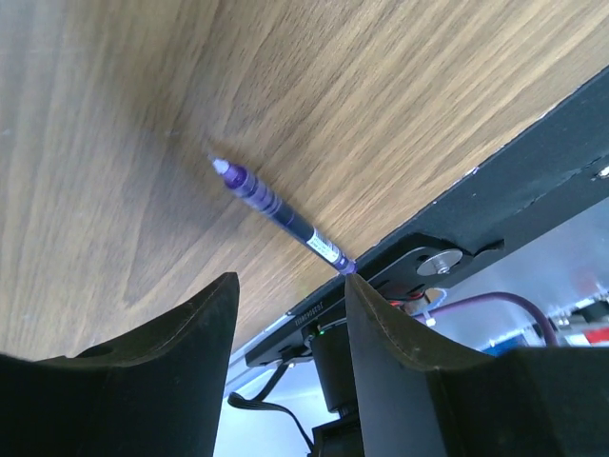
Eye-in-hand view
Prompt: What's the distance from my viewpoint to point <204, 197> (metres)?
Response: 0.13

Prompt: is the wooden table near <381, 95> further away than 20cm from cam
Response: No.

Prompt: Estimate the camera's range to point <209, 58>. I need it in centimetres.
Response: 9

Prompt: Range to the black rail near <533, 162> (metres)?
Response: 0.18

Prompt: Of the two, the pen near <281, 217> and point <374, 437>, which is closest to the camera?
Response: point <374, 437>

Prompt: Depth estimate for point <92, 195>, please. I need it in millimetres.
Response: 119

